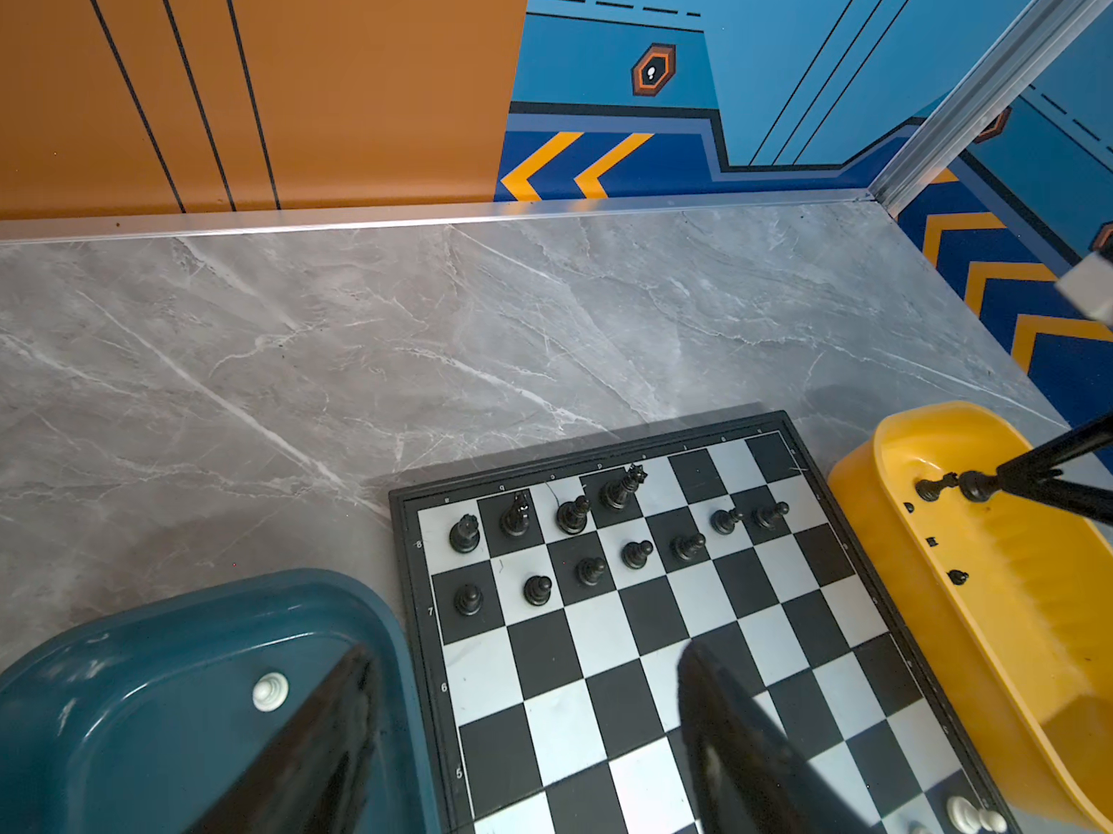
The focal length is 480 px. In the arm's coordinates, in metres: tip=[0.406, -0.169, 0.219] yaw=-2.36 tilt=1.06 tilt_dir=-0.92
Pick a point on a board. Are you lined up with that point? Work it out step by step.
Board: pixel (543, 683)
Spot straight below the gripper: (443, 712)
Offset right in the image ~ 0.052 m
Offset up in the image ~ 0.012 m
Image right, in the arm's axes = (cos(yaw), sin(yaw)) = (cos(-2.36), sin(-2.36)) = (-0.710, -0.704)
Image up, in the arm's axes = (-sin(yaw), cos(yaw)) = (0.704, -0.710)
Move = offset right * image right + offset up * image up = 0.052 * (-0.710, -0.704) + 0.012 * (0.704, -0.710) = (-0.028, -0.045) m
New position = tip + move = (0.406, -0.169) + (-0.028, -0.045) = (0.378, -0.214) m
Length of the move = sqrt((-0.028)**2 + (-0.045)**2) = 0.053 m
Lined up (within 0.02 m)? 0.053 >= 0.02, so no
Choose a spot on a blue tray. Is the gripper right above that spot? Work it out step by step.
Blue tray: pixel (114, 731)
Spot straight below the gripper: (443, 712)
Offset right in the image ~ -0.150 m
Offset up in the image ~ -0.006 m
Image right, in the arm's axes = (cos(yaw), sin(yaw)) = (cos(-2.36), sin(-2.36)) = (-0.710, -0.704)
Image up, in the arm's axes = (-sin(yaw), cos(yaw)) = (0.704, -0.710)
Move = offset right * image right + offset up * image up = -0.150 * (-0.710, -0.704) + (-0.006) * (0.704, -0.710) = (0.102, 0.110) m
New position = tip + move = (0.406, -0.169) + (0.102, 0.110) = (0.508, -0.059) m
Length of the move = sqrt(0.102**2 + 0.110**2) = 0.150 m
Lined up (within 0.02 m)? 0.150 >= 0.02, so no
